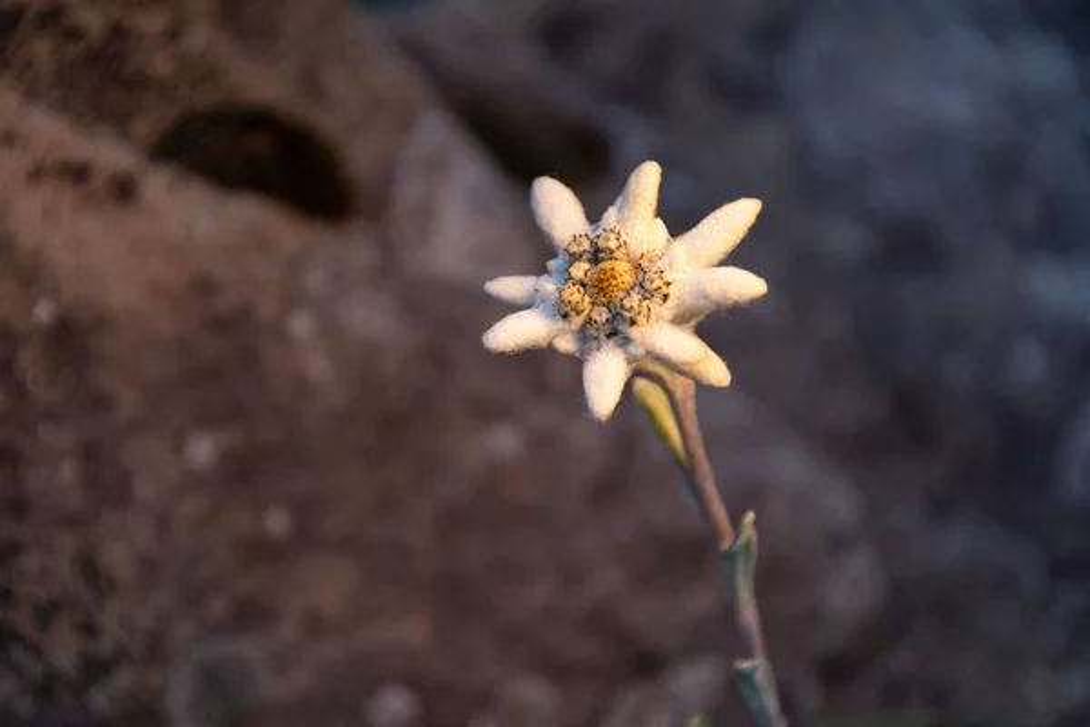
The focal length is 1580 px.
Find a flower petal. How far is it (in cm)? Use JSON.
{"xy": [714, 235], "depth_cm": 24.3}
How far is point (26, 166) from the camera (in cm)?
30.5
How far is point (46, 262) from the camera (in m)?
0.33
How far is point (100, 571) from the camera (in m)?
0.34
